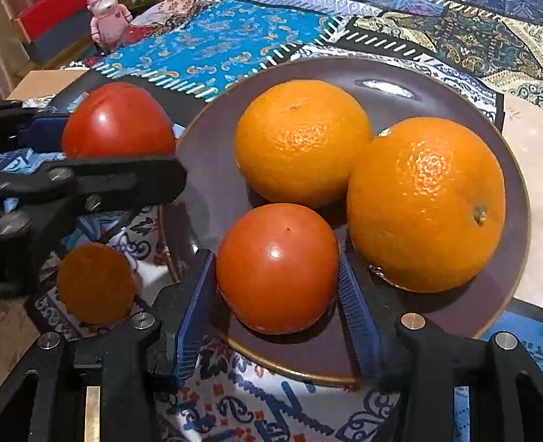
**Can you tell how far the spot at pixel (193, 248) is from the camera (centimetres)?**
approximately 14.9 cm

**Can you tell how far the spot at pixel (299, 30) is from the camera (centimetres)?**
approximately 29.4 cm

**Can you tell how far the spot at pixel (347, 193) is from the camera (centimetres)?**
approximately 12.3 cm

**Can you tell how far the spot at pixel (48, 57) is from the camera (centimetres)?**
approximately 71.7 cm

